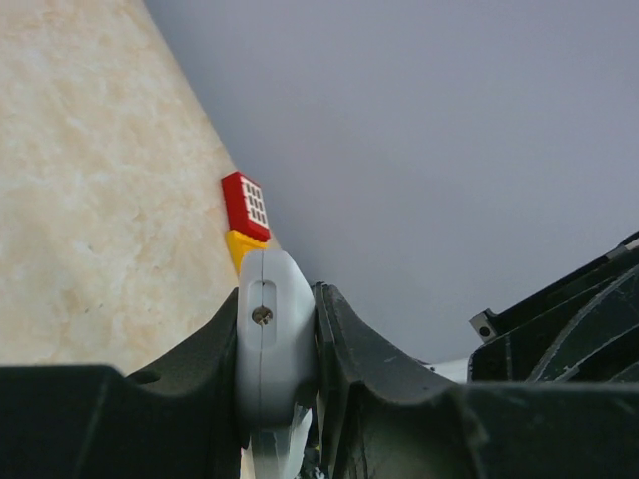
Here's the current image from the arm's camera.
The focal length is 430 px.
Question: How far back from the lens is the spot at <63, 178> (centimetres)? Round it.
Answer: Approximately 37 cm

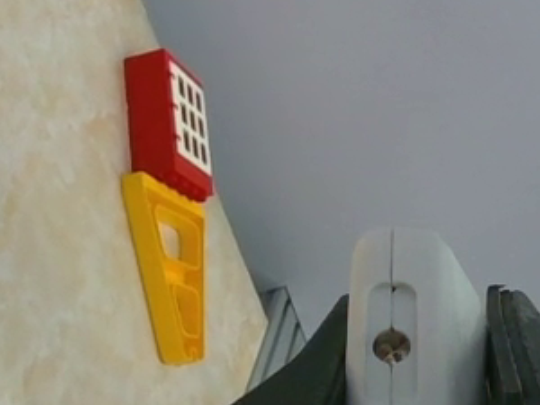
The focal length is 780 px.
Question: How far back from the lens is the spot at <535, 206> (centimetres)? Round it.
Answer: Approximately 72 cm

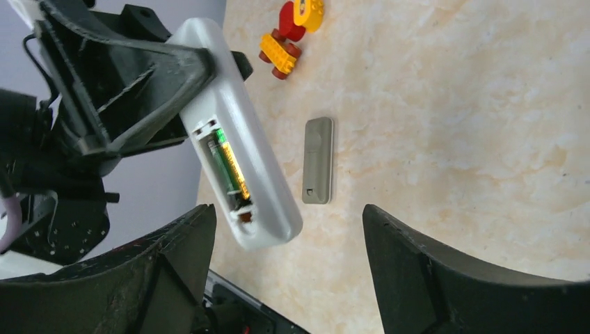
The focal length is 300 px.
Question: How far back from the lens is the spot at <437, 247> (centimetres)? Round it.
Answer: Approximately 9 cm

